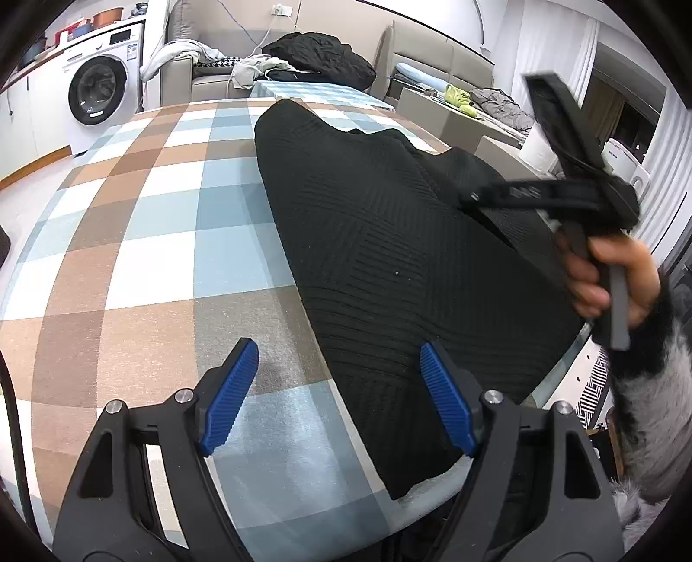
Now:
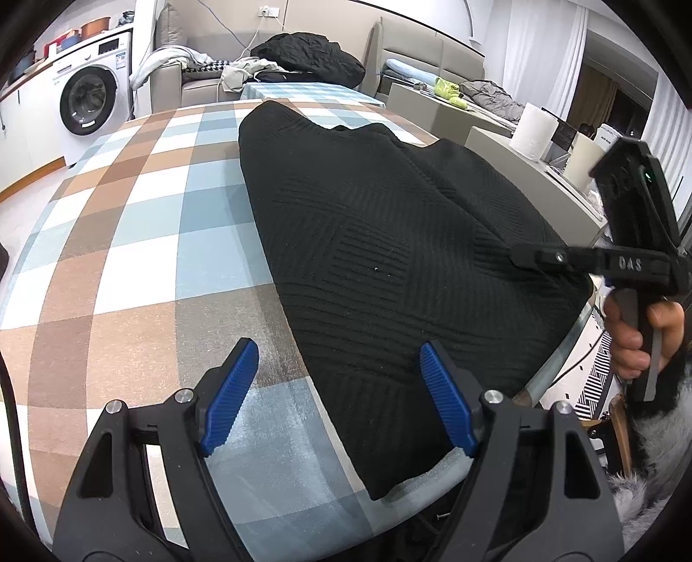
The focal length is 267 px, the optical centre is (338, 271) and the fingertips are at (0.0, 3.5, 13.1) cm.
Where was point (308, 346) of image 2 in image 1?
[332, 350]
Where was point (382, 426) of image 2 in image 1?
[401, 428]
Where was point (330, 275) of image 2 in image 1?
[351, 279]
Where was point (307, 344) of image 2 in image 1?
[330, 348]
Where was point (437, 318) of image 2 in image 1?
[452, 326]
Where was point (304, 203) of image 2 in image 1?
[325, 206]
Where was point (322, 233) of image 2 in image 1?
[343, 237]
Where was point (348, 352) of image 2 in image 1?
[370, 356]
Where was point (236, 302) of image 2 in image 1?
[256, 303]
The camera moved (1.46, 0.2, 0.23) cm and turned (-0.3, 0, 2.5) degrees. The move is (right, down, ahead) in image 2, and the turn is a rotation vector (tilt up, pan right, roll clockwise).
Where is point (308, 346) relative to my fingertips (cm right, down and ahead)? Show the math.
Same point in image 1: (332, 350)
Lens distortion: small
Corrected for the turn = (332, 350) rotated by (0.3, 0, -2.5) degrees = (335, 349)
Disparity in x = 335 − 308 = 27 px
Pixels from centre = 335 − 338 = -3 px
Depth = (focal length × move right − pixels from centre × move ahead) ÷ disparity = (267 × 1.46 − (-3) × 0.23) ÷ 27 = (389.82 − (-0.69)) ÷ 27 = 390.51 ÷ 27 = 14.5 cm
Right of the camera = (x − centre x) × depth ÷ focal length = (308 − 338) × 14.5 ÷ 267 = -1.6 cm
Down from the camera = (y − centre y) × depth ÷ focal length = (346 − 271) × 14.5 ÷ 267 = 4.1 cm
Offset = (right, down, depth) − fingertips = (-1.6, 4.1, 14.5) − (0.0, 3.5, 13.1) = (-1.6, 0.6, 1.4) cm
If I closed now, would that point be between the fingertips? maybe
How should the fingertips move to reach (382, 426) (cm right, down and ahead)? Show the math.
Same point in image 1: (401, 428)
Lens distortion: too large to triangulate
Depth ≈ 12.1 cm
Right of the camera ≈ 2.3 cm
Down from the camera ≈ 8.1 cm
Offset = (right, down, depth) − fingertips = (2.3, 8.1, 12.1) − (0.0, 3.5, 13.1) = (2.3, 4.6, -1.0) cm
If I closed now, would that point be between the fingertips? no
